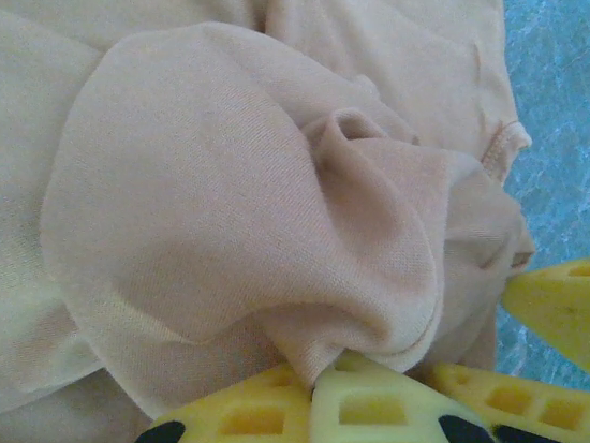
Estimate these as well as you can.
<question>Is pixel (x=294, y=203) farther from the camera than pixel (x=542, y=52)?
A: No B: Yes</question>
<answer>A</answer>
<question>Is the camera more than 0.051 metres away from pixel (x=54, y=91)?
A: Yes B: No</question>
<answer>A</answer>
<question>I'm wondering how far pixel (x=175, y=253) is from pixel (x=54, y=91).
A: 0.061 metres B: 0.030 metres</question>
<answer>A</answer>
<question>0.05 metres — is pixel (x=240, y=266) closer than that to the camera?
A: No B: Yes</question>
<answer>A</answer>
